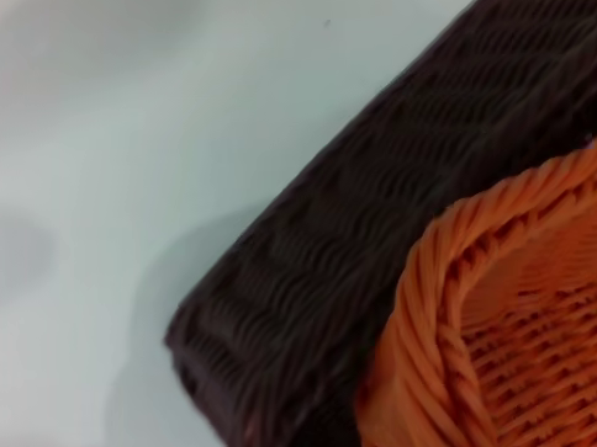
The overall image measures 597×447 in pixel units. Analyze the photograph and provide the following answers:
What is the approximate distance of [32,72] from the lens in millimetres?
236

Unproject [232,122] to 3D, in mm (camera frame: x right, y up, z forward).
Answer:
(-25, 38, 282)

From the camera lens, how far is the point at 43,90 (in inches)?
9.41

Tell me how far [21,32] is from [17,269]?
7.6 centimetres

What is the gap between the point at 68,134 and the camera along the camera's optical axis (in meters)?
0.25

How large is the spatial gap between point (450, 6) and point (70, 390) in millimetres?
225

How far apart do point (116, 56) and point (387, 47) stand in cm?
12.1

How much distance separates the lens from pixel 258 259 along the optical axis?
0.27 m

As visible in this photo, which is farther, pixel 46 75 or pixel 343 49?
pixel 343 49

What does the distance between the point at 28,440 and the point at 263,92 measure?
0.497 feet

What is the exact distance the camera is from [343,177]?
28.2cm

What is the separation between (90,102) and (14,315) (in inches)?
2.98

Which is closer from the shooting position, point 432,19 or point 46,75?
point 46,75

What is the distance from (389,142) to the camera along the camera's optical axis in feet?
0.93

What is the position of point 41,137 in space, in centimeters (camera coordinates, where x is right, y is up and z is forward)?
(-8.3, 2.8, 24.2)

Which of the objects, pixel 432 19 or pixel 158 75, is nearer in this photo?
pixel 158 75

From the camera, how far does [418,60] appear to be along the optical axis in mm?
324

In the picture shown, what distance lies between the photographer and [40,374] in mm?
263

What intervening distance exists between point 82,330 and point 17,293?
0.03m

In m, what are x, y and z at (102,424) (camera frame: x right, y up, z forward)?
(-0.073, -0.075, 0.282)

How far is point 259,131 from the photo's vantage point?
290 millimetres
